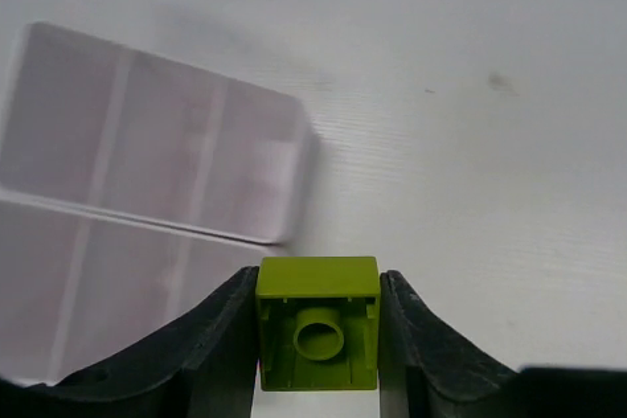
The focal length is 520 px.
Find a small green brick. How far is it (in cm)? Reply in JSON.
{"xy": [318, 303], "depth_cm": 13.3}
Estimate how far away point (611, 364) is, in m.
0.363
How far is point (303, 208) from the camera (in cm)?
38.8
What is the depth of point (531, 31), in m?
0.386
